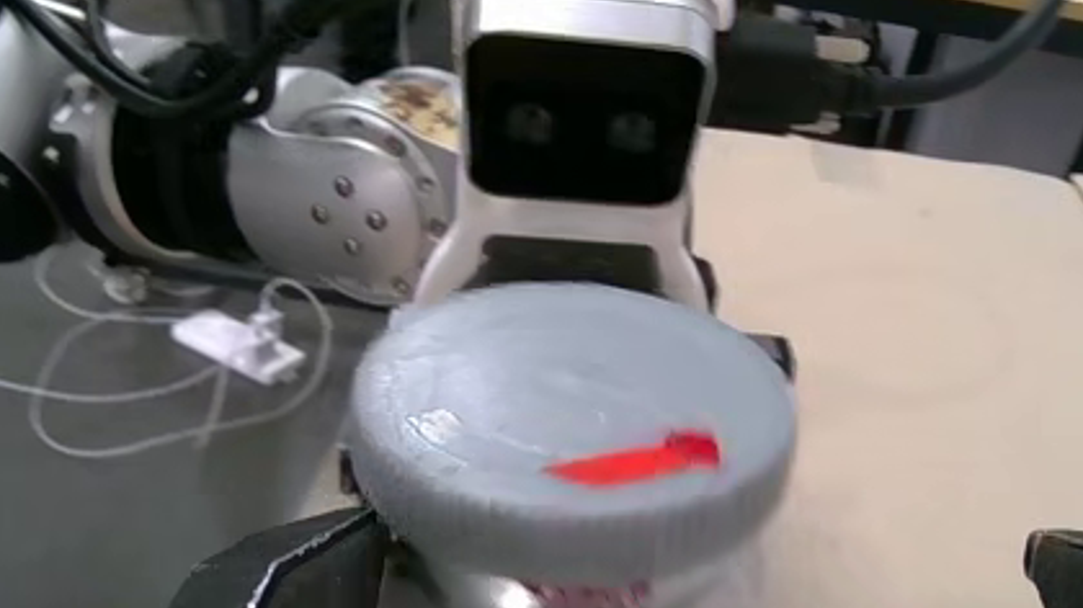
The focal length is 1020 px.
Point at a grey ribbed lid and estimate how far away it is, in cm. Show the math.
Pixel: (491, 387)
Edge pixels: (354, 414), (790, 453)
Size in pixels = √((790 - 354)² + (453 - 414)²) = 438 px
Actual size ≈ 4.3 cm
Depth = focal length · actual size / size in pixels = 1020 · 4.3 / 438 = 10.0 cm
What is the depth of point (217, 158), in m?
0.268
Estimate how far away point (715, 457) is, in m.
0.097
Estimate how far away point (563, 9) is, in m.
0.154
